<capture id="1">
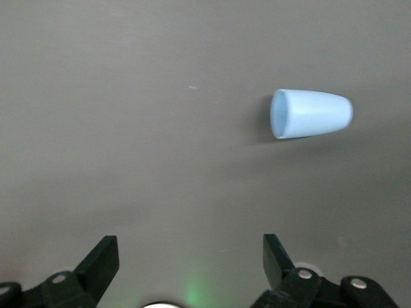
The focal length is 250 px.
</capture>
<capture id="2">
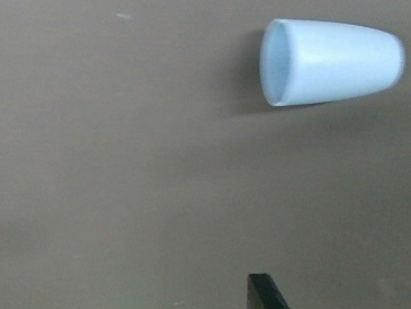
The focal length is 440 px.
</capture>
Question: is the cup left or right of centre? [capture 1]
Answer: right

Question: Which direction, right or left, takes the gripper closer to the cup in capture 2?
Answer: right

